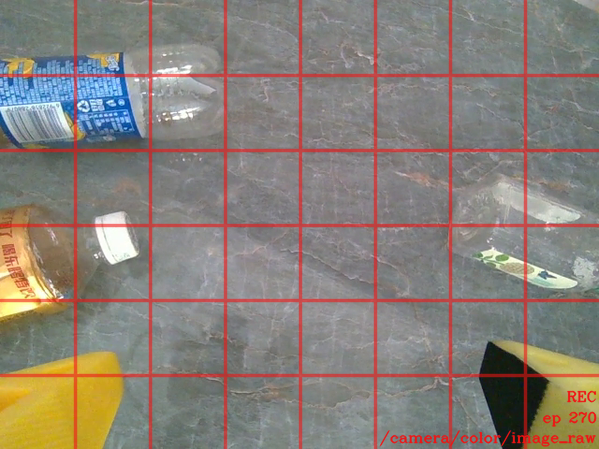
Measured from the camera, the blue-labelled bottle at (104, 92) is 23 cm away.
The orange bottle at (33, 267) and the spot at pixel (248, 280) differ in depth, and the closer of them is the orange bottle at (33, 267).
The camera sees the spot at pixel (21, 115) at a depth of 22 cm.
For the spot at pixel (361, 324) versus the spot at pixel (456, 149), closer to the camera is the spot at pixel (361, 324).
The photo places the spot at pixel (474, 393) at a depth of 28 cm.
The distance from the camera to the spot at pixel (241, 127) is 30 cm.
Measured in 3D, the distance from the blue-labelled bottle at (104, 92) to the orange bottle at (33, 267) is 11 cm.
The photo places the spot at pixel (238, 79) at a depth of 31 cm.
